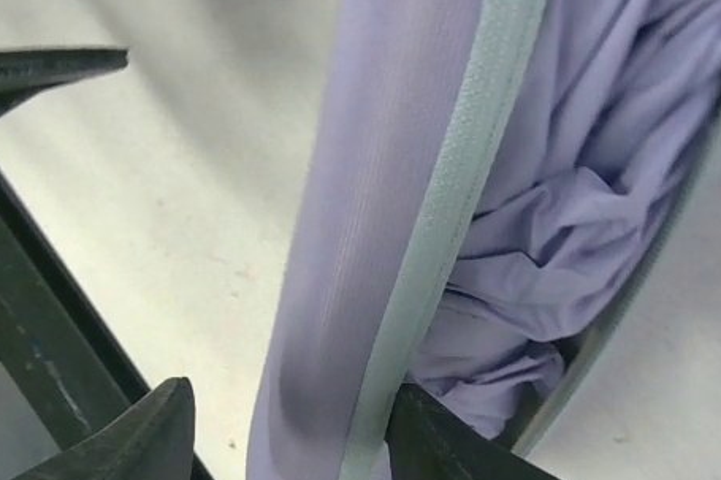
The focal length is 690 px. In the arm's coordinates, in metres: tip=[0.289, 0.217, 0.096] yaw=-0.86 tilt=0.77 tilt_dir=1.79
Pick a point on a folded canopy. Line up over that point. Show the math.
Folded canopy: pixel (634, 140)
Where the gripper would land: (288, 396)
Error right in the image ≈ 0.039 m
Error up in the image ≈ 0.048 m
Image right, in the arm's axes = (cos(yaw), sin(yaw)) = (cos(-0.86), sin(-0.86)) = (0.652, -0.758)
Image up, in the arm's axes = (-sin(yaw), cos(yaw)) = (0.758, 0.652)
Move = error right · image right + error up · image up = 0.039 · (0.652, -0.758) + 0.048 · (0.758, 0.652) = (0.062, 0.002) m
Target = tip + move = (0.289, 0.217) + (0.062, 0.002) = (0.351, 0.219) m
Length of the move = √(0.062² + 0.002²) = 0.062 m
Lined up already (within 0.02 m)? 0.062 ≥ 0.02, so no
